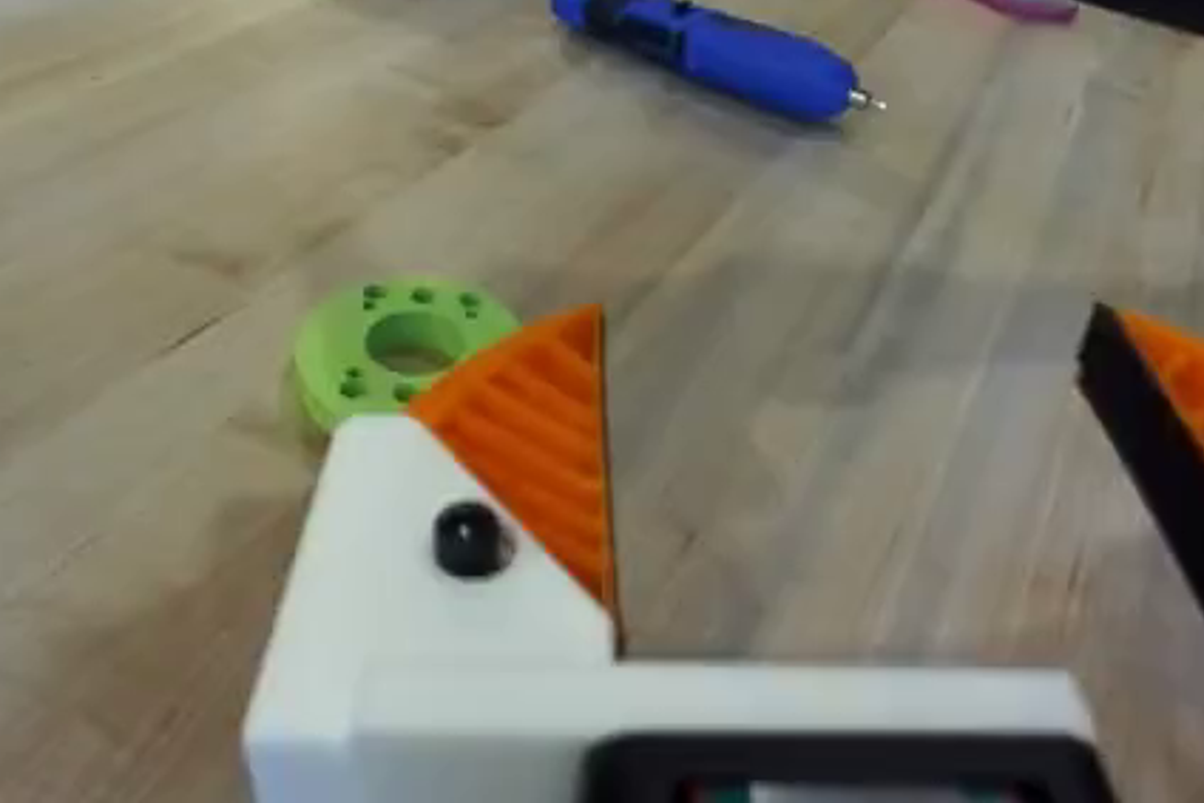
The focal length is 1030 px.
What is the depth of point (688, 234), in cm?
52.1
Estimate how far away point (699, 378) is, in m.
0.43
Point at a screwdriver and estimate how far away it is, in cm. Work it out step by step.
Position in the image: (736, 55)
Edges: (707, 83), (729, 16)
Size in the image = √((729 − 707)² + (83 − 16)²) = 71 px
Actual size ≈ 4.3 cm
Distance from the camera = focal length × actual size / size in the image = 1030 × 4.3 / 71 = 62.4 cm
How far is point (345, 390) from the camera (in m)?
0.38
